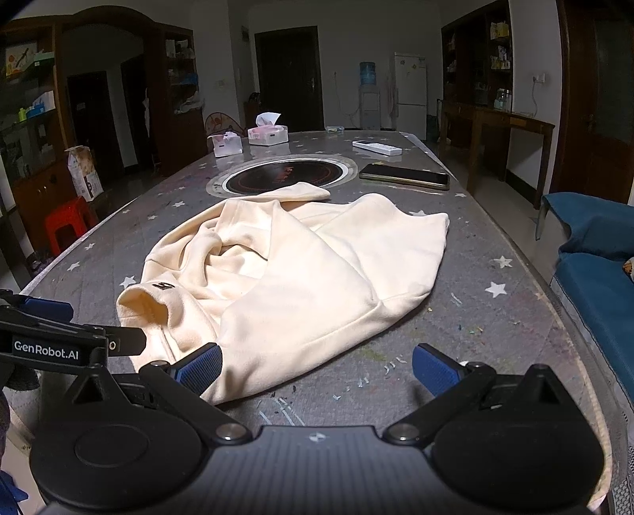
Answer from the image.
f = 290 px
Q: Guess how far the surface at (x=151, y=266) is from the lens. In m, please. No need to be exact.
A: Roughly 0.25 m from the viewpoint.
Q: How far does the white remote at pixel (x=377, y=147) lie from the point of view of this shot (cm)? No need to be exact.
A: The white remote at pixel (x=377, y=147) sits about 69 cm away.
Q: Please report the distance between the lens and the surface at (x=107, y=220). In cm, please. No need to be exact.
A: The depth is 49 cm.
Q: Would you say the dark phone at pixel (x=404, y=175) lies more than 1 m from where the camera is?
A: No.
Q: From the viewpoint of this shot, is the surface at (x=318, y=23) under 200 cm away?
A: No.
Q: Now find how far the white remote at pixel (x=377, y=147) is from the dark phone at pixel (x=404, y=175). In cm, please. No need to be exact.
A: It comes to 23 cm.
